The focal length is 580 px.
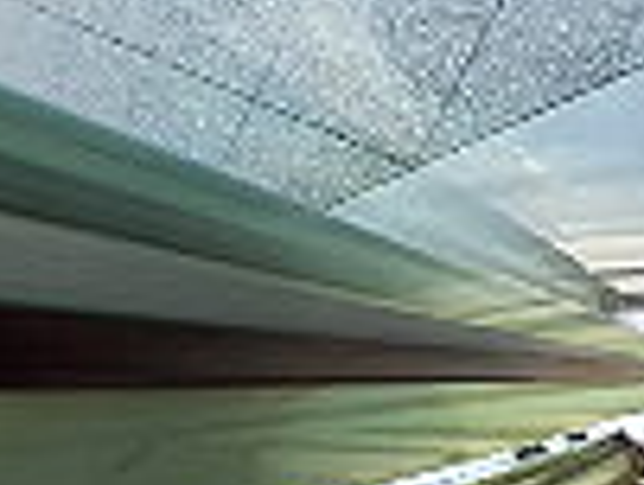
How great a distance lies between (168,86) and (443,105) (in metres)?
0.687

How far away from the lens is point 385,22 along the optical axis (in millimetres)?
1122

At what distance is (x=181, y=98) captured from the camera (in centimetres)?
137.4

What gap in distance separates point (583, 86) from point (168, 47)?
0.933 meters

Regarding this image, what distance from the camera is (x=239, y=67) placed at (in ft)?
4.240

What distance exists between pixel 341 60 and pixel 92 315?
108.4 cm

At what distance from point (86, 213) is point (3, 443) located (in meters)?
0.069

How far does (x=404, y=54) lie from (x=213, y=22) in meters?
0.485

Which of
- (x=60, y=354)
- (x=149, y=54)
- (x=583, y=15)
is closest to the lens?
(x=60, y=354)

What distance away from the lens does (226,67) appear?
1.307 metres

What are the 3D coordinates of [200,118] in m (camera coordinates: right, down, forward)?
(-0.282, -0.289, 1.343)

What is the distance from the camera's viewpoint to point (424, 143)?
1.081m

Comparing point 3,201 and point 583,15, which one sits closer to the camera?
point 3,201

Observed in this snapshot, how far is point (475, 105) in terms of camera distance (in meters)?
1.030

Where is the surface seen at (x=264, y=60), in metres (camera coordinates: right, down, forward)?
(-0.125, -0.394, 1.259)

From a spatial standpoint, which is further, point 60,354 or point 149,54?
point 149,54

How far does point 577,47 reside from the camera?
93.9 cm

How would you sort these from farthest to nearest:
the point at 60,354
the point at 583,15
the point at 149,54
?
the point at 149,54
the point at 583,15
the point at 60,354

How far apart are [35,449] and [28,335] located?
0.126 feet

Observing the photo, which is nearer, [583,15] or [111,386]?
[111,386]

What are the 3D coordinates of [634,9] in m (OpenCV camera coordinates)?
(0.470, -0.351, 0.896)

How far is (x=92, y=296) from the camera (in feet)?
0.523

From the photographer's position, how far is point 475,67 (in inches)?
40.47
